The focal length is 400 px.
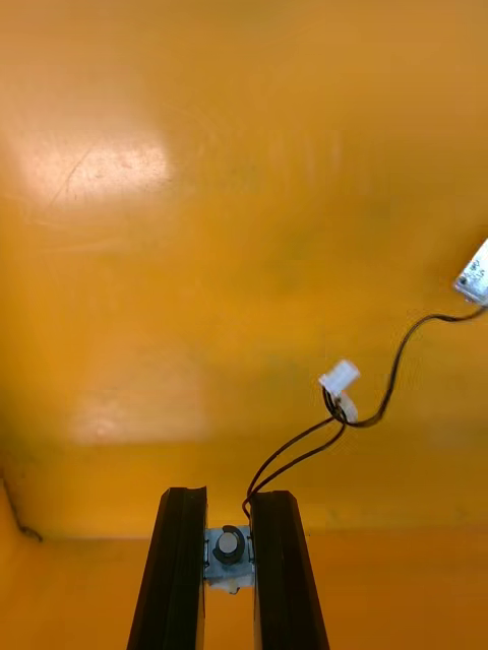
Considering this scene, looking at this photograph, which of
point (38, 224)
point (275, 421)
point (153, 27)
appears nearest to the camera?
point (153, 27)

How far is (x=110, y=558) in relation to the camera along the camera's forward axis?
0.174 m

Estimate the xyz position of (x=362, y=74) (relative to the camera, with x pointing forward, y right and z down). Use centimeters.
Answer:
(11.7, 3.8, -7.1)

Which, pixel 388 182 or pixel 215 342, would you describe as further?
pixel 215 342

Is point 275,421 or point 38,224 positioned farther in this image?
point 275,421

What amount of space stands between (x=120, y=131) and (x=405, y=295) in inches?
4.28

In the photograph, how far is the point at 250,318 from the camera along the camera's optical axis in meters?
0.144

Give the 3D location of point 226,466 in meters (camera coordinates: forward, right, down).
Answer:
(0.167, -0.003, 0.063)

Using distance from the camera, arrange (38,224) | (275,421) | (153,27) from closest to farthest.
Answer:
1. (153,27)
2. (38,224)
3. (275,421)

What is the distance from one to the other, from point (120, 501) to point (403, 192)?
16.7 centimetres

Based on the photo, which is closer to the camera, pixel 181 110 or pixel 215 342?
pixel 181 110

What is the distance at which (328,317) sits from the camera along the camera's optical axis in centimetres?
14.3

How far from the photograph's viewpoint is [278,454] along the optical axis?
0.164 metres

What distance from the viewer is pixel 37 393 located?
0.157m

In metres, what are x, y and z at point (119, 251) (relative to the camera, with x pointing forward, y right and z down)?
(0.137, -0.039, -0.022)

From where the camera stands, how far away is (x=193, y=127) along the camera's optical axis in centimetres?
12.3

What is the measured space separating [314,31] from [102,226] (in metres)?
0.088

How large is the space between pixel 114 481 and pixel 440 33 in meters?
0.197

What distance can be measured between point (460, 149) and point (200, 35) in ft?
0.281

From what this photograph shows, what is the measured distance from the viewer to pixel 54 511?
178 millimetres

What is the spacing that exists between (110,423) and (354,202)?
12.4 cm

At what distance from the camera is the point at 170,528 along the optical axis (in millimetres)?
87

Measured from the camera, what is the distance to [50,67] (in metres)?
0.118
